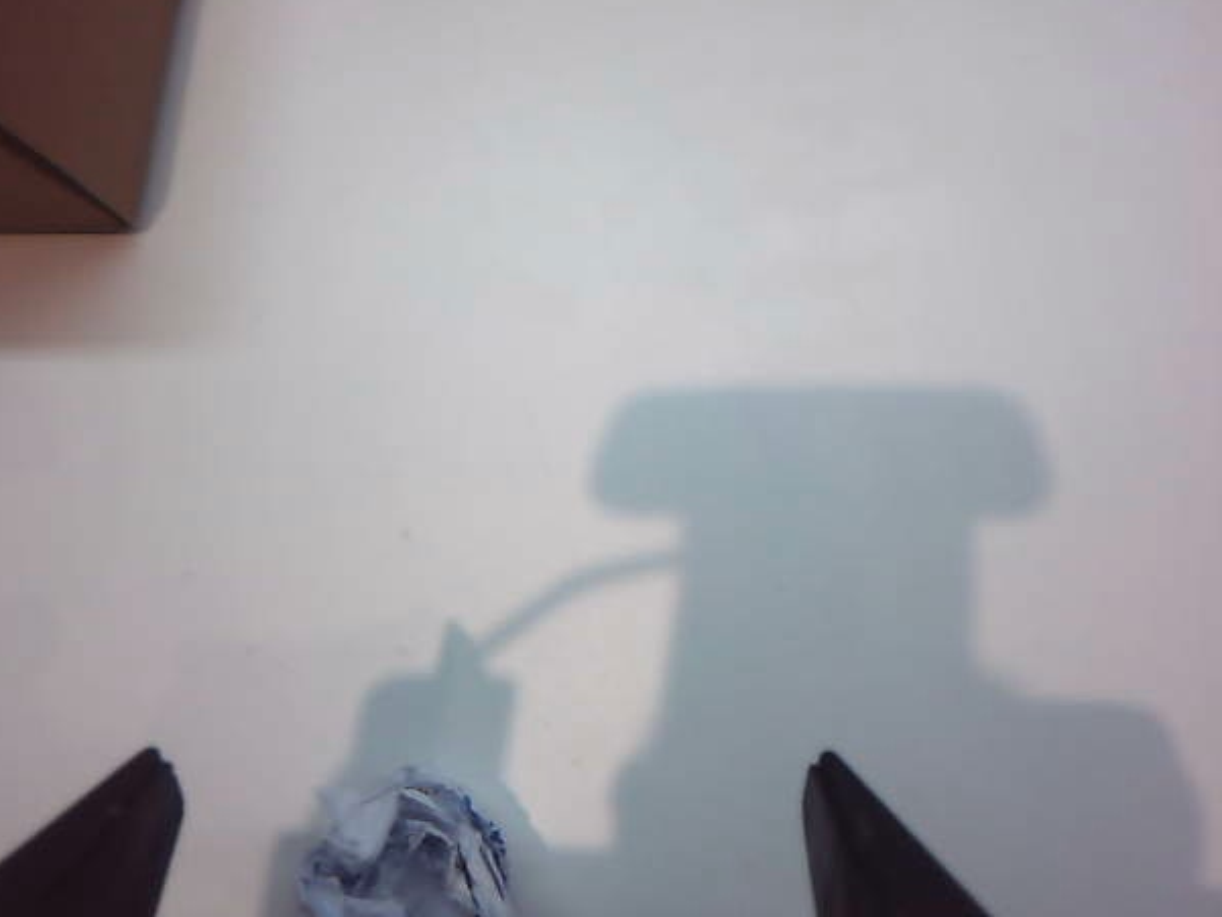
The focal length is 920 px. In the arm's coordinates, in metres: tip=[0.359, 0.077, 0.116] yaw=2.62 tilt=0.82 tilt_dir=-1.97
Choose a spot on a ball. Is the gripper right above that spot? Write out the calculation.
Ball: pixel (411, 844)
Spot straight below the gripper: (600, 732)
Offset right in the image ≈ -0.029 m
Offset up in the image ≈ -0.018 m
Image right, in the arm's axes = (cos(yaw), sin(yaw)) = (cos(2.62), sin(2.62)) = (-0.867, 0.498)
Image up, in the arm's axes = (-sin(yaw), cos(yaw)) = (-0.498, -0.867)
Move = offset right × image right + offset up × image up = -0.029 × (-0.867, 0.498) + (-0.018) × (-0.498, -0.867) = (0.034, 0.001) m
New position = tip + move = (0.359, 0.077) + (0.034, 0.001) = (0.393, 0.078) m
Length of the move = √(0.034² + 0.001²) = 0.034 m
Lined up (within 0.02 m)? 0.034 ≥ 0.02, so no
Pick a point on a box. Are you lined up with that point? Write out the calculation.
Box: pixel (43, 84)
Spot straight below the gripper: (600, 732)
Offset right in the image ≈ -0.106 m
Offset up in the image ≈ 0.121 m
Image right, in the arm's axes = (cos(yaw), sin(yaw)) = (cos(2.62), sin(2.62)) = (-0.867, 0.498)
Image up, in the arm's axes = (-sin(yaw), cos(yaw)) = (-0.498, -0.867)
Move = offset right × image right + offset up × image up = -0.106 × (-0.867, 0.498) + 0.121 × (-0.498, -0.867) = (0.032, -0.158) m
New position = tip + move = (0.359, 0.077) + (0.032, -0.158) = (0.391, -0.081) m
Length of the move = √(0.032² + (-0.158)²) = 0.161 m
Lined up (within 0.02 m)? 0.161 ≥ 0.02, so no
